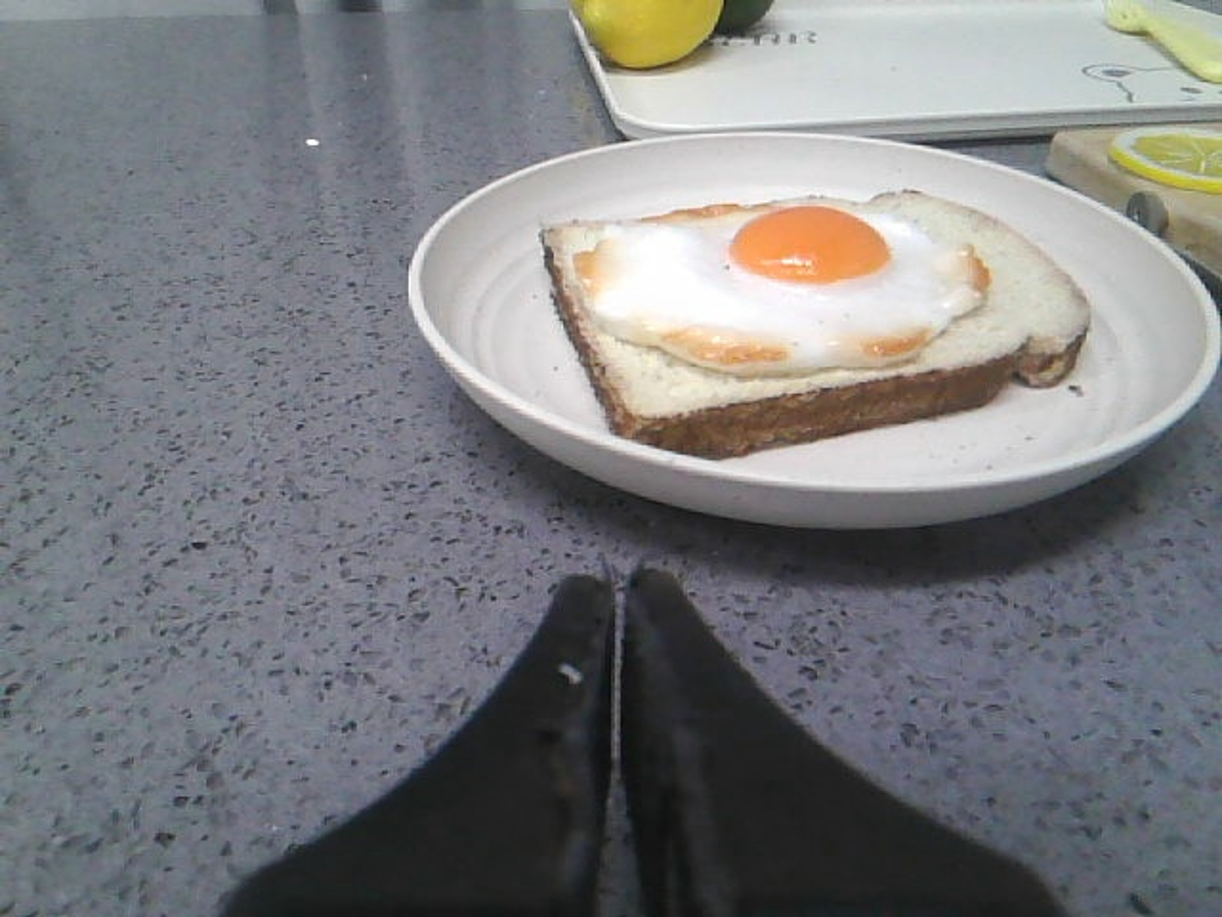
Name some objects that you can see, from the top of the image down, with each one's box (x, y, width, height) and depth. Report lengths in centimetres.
white cutting board: [573, 0, 649, 139], 49.5 cm
lemon slice: [1109, 126, 113, 67], 32.8 cm
wooden cutting board: [1046, 126, 176, 145], 35.2 cm
white plate: [409, 134, 811, 393], 27.0 cm
bread slice: [540, 191, 550, 267], 23.7 cm
fried egg: [575, 204, 414, 170], 23.8 cm

